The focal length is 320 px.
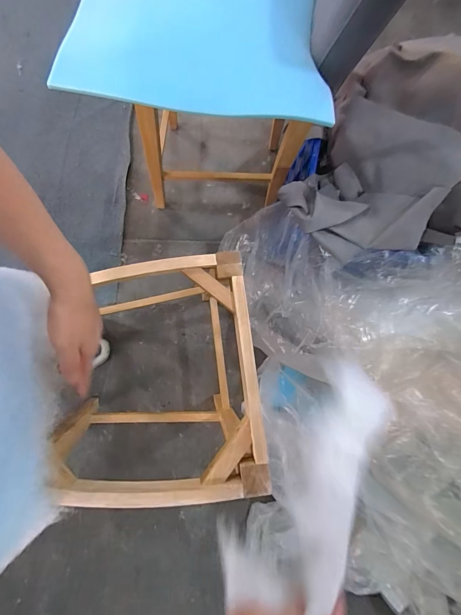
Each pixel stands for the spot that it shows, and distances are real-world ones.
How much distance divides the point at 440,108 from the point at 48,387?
106.9 centimetres

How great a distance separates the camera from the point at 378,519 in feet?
3.36

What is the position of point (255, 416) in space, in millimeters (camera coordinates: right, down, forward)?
(36, 169, 568)

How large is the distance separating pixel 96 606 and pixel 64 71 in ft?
4.72

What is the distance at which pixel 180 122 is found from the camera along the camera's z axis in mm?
1250

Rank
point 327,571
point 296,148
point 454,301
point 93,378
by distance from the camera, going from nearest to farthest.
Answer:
1. point 327,571
2. point 296,148
3. point 454,301
4. point 93,378

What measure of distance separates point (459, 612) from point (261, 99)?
1540 millimetres

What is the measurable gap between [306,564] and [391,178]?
2.753ft

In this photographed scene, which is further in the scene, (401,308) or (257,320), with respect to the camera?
(257,320)

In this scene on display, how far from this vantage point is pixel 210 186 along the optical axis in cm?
124.6

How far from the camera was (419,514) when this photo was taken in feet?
2.98

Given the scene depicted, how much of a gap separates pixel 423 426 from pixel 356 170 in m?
0.68

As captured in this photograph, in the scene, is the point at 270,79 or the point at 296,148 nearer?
the point at 270,79

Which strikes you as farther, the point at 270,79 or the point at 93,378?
the point at 93,378

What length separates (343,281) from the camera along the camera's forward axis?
98.7 cm

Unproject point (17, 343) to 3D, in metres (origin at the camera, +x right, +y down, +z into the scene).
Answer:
(-0.294, 0.045, 0.426)

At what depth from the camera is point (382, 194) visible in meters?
0.88

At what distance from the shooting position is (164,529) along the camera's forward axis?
1.19m

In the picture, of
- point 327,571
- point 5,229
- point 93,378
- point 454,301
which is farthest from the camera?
point 93,378

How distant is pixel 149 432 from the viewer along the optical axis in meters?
1.19

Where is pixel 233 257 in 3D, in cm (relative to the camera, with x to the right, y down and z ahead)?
(0.1, -9.5, 57.3)

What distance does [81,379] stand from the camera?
419 mm

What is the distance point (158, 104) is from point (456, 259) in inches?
32.02
